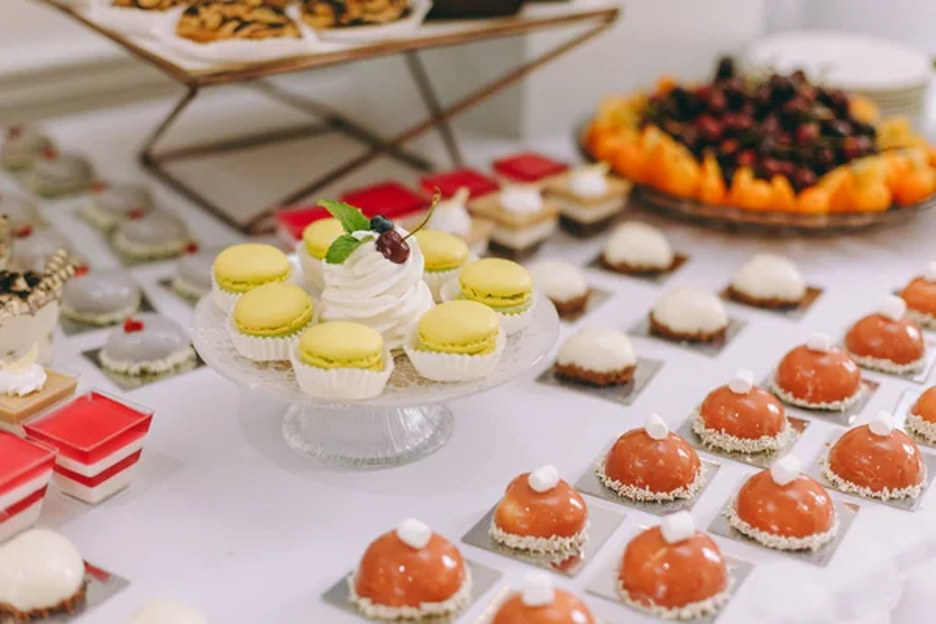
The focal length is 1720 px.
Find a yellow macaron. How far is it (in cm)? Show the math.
Location: (342, 347)
Endpoints: (300, 343), (382, 350)
Size in the image = √((382 - 300)² + (350 - 343)²) = 82 px
True size ≈ 4.5 cm
Depth = focal length × true size / size in the image = 1720 × 4.5 / 82 = 94.4 cm
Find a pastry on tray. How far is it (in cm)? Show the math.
Location: (785, 509)
Endpoints: (738, 495), (836, 524)
Size in the image = √((836 - 738)² + (524 - 495)²) = 102 px
True size ≈ 5.7 cm
Depth = focal length × true size / size in the image = 1720 × 5.7 / 102 = 96.1 cm
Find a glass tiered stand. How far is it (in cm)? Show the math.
Location: (379, 415)
Endpoints: (205, 362), (554, 343)
Size in the image = √((554 - 205)² + (362 - 343)²) = 350 px
True size ≈ 20.8 cm
Depth = focal length × true size / size in the image = 1720 × 20.8 / 350 = 102.2 cm
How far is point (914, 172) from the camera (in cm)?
132.7
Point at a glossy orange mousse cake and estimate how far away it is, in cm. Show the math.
Location: (411, 576)
Endpoints: (350, 582), (467, 570)
Size in the image = √((467 - 350)² + (582 - 570)²) = 118 px
True size ≈ 6.1 cm
Depth = focal length × true size / size in the image = 1720 × 6.1 / 118 = 88.9 cm
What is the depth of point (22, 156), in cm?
146.0
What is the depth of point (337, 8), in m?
1.218
